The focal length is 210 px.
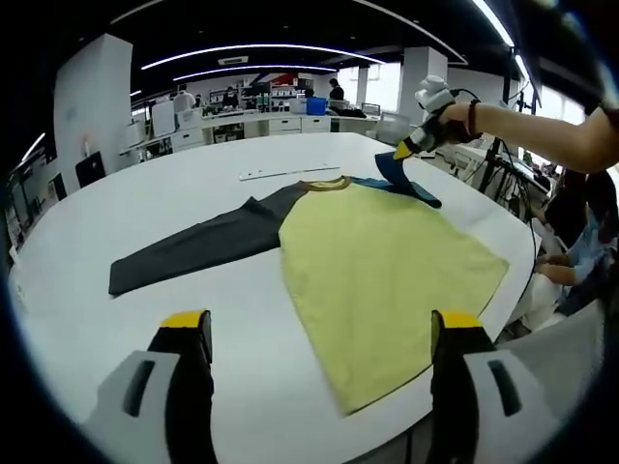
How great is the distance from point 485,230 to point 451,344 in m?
0.446

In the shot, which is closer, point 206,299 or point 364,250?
point 206,299

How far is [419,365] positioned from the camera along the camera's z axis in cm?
15.5

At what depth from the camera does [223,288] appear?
0.746 ft

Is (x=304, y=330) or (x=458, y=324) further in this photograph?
(x=304, y=330)

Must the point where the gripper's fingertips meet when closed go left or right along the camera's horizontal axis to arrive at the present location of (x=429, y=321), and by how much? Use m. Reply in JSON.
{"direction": "right", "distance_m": 0.134}

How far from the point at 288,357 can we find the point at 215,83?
23.285ft

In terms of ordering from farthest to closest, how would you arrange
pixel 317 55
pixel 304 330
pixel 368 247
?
pixel 317 55 > pixel 368 247 > pixel 304 330

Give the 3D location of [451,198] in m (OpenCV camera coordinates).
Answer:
(0.370, -0.081, 0.481)

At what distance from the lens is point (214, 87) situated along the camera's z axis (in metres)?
4.612

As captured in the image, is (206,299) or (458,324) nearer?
(458,324)

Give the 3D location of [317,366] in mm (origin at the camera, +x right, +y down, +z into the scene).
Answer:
(-1, 132, 161)

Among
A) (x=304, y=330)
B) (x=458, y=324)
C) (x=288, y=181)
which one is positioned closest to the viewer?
(x=458, y=324)

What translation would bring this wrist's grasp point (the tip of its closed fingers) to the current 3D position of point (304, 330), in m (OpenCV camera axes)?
(-0.013, 0.057, 0.070)

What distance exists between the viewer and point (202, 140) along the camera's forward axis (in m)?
1.836

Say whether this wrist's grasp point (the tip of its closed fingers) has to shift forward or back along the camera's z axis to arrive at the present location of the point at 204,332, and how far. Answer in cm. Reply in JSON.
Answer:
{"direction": "back", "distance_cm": 4.4}

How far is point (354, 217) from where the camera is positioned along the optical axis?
36.7 centimetres

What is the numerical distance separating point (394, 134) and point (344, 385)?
117.22 inches

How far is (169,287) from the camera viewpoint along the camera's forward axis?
21.2 centimetres

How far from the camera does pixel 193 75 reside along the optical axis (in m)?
4.019

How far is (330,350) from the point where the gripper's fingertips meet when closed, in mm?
88

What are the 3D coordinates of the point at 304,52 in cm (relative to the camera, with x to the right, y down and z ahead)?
(-44.8, -535.9, 453.5)

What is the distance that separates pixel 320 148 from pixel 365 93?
5.953 meters

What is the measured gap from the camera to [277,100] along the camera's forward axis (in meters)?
4.814

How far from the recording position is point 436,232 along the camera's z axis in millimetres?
343

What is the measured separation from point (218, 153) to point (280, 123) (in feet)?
5.520

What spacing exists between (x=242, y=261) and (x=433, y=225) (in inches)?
13.83
